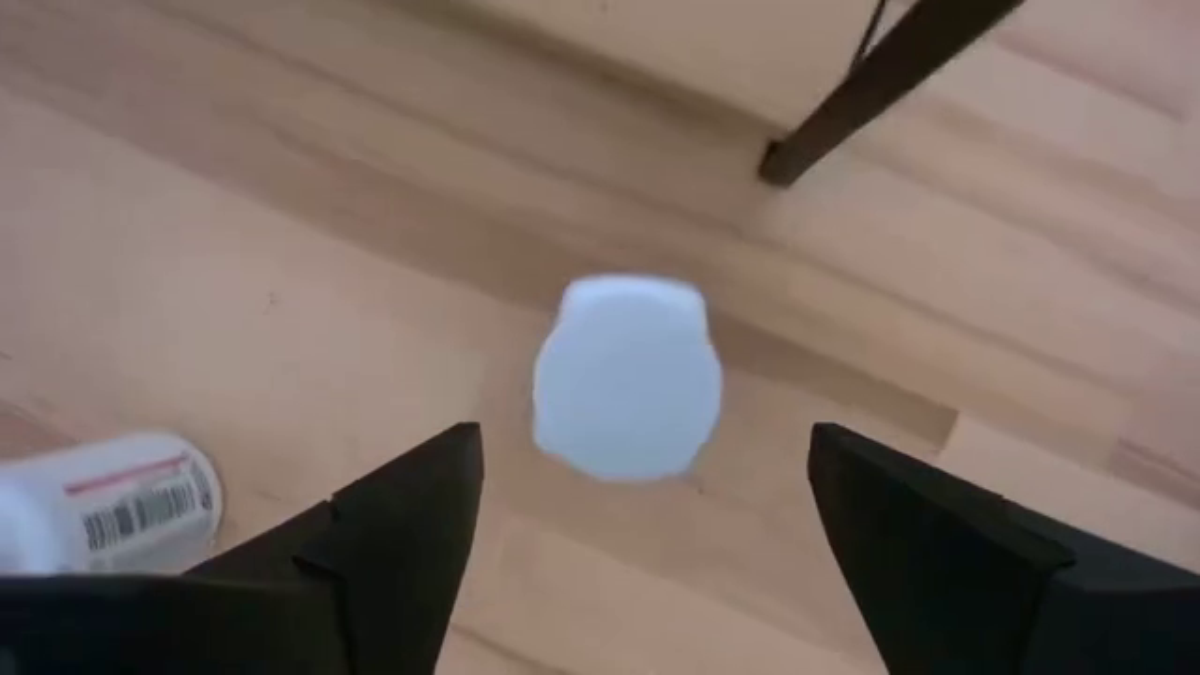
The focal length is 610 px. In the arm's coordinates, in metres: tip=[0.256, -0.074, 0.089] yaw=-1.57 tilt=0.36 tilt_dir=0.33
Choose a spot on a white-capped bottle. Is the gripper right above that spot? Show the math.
White-capped bottle: pixel (627, 377)
Going straight down, the gripper lands at: (655, 429)
Offset right in the image ≈ -0.006 m
Offset up in the image ≈ 0.010 m
Image right, in the arm's axes = (cos(yaw), sin(yaw)) = (cos(-1.57), sin(-1.57)) = (0.001, -1.000)
Image up, in the arm's axes = (-sin(yaw), cos(yaw)) = (1.000, 0.001)
Move = offset right × image right + offset up × image up = -0.006 × (0.001, -1.000) + 0.010 × (1.000, 0.001) = (0.010, 0.006) m
Target = tip + move = (0.256, -0.074) + (0.010, 0.006) = (0.266, -0.068) m
Length of the move = √(0.010² + 0.006²) = 0.012 m
Lined up (within 0.02 m)? 0.012 < 0.02, so yes
